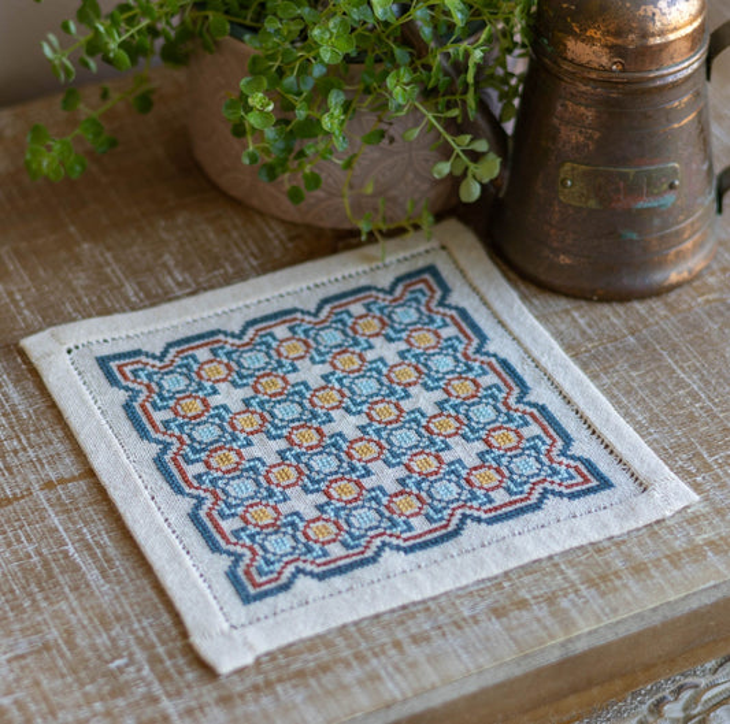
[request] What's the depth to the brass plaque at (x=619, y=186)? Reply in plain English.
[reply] Measured from the camera, the brass plaque at (x=619, y=186) is 78.0 centimeters away.
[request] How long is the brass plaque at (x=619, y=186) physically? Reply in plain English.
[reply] The longest measurement of the brass plaque at (x=619, y=186) is around 5.2 centimeters.
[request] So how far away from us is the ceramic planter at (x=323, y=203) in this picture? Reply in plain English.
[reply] The ceramic planter at (x=323, y=203) sits 83.9 centimeters from the camera.
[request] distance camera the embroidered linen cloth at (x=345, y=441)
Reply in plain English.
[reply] The embroidered linen cloth at (x=345, y=441) has a depth from the camera of 75.6 centimeters.
